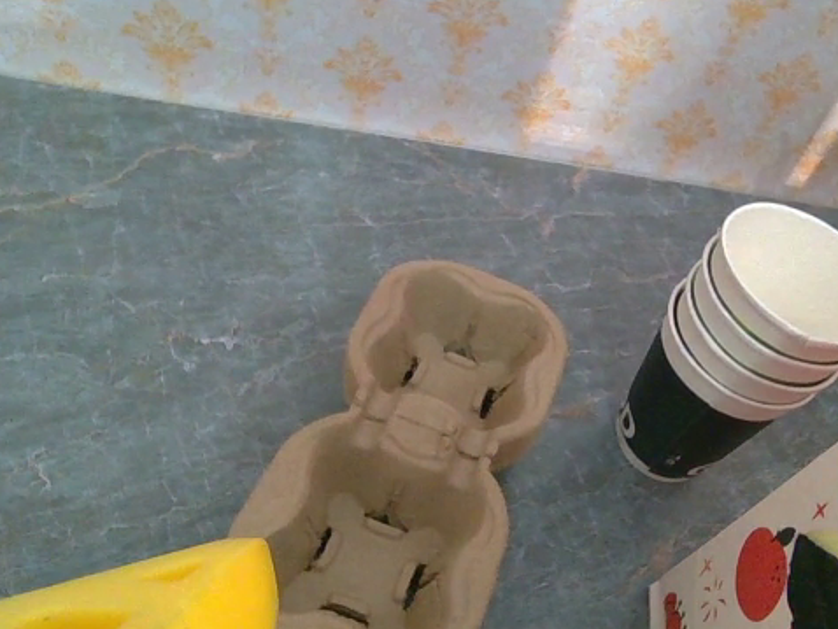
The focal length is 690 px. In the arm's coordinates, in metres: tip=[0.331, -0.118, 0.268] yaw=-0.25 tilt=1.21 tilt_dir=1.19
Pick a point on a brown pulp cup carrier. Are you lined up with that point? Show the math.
Brown pulp cup carrier: pixel (377, 507)
Where the gripper would land if lowered straight down: below the image
Error right in the image ≈ -0.006 m
Error up in the image ≈ 0.113 m
Image right, in the arm's axes = (cos(yaw), sin(yaw)) = (cos(-0.25), sin(-0.25)) = (0.969, -0.247)
Image up, in the arm's axes = (-sin(yaw), cos(yaw)) = (0.247, 0.969)
Move = error right * image right + error up * image up = -0.006 * (0.969, -0.247) + 0.113 * (0.247, 0.969) = (0.022, 0.111) m
New position = tip + move = (0.331, -0.118) + (0.022, 0.111) = (0.353, -0.007) m
Length of the move = sqrt(0.022^2 + 0.111^2) = 0.113 m
Lined up (within 0.02 m)? 0.113 >= 0.02, so no
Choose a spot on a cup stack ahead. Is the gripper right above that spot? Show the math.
Cup stack ahead: pixel (782, 303)
Where the gripper would land if lowered straight down: below the image
Error right in the image ≈ 0.145 m
Error up in the image ≈ 0.169 m
Image right, in the arm's axes = (cos(yaw), sin(yaw)) = (cos(-0.25), sin(-0.25)) = (0.969, -0.247)
Image up, in the arm's axes = (-sin(yaw), cos(yaw)) = (0.247, 0.969)
Move = error right * image right + error up * image up = 0.145 * (0.969, -0.247) + 0.169 * (0.247, 0.969) = (0.182, 0.128) m
New position = tip + move = (0.331, -0.118) + (0.182, 0.128) = (0.513, 0.010) m
Length of the move = sqrt(0.182^2 + 0.128^2) = 0.223 m
Lined up (within 0.02 m)? 0.223 >= 0.02, so no
